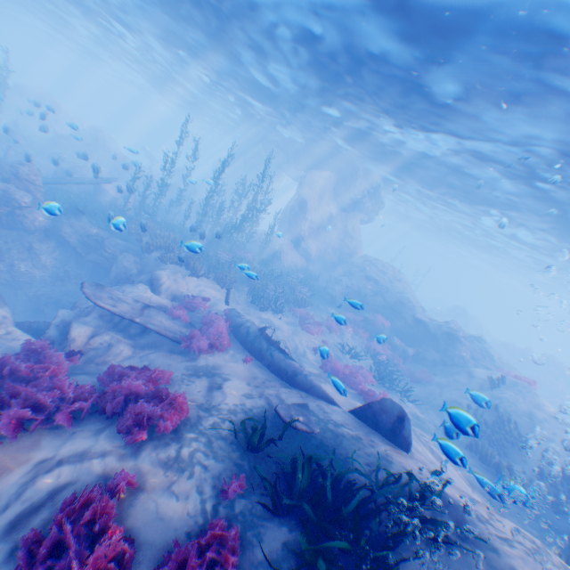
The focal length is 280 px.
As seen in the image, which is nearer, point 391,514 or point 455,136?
point 391,514

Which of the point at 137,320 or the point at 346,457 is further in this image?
the point at 137,320

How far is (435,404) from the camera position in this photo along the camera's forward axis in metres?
15.5

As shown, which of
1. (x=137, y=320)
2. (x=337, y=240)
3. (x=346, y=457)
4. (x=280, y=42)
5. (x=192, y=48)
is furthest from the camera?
(x=337, y=240)

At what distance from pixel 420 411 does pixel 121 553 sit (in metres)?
14.5

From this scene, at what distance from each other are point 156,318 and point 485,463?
14168 millimetres

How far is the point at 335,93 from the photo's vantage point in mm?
15891

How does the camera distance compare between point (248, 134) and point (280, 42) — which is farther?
point (248, 134)

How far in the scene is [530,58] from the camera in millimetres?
8117

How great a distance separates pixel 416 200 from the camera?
3083 cm

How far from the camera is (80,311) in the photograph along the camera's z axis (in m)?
11.2

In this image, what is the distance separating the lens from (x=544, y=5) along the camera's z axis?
6.66m

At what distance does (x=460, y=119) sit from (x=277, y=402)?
14039mm

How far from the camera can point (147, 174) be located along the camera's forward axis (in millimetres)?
30688

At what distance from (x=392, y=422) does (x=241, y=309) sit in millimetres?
10407

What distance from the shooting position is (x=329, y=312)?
21031 millimetres

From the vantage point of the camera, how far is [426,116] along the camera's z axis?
44.9 feet

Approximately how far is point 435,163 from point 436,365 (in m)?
13.4

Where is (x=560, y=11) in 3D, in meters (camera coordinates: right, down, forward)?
(6.38, -6.34, 6.60)

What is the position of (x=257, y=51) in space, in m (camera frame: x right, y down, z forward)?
(-1.48, -12.75, 15.55)

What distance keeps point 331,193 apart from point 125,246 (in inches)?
755

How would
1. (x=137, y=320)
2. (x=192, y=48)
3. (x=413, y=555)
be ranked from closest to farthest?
(x=413, y=555) → (x=137, y=320) → (x=192, y=48)

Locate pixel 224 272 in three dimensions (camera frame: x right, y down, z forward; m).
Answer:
(-3.72, -0.80, 17.62)
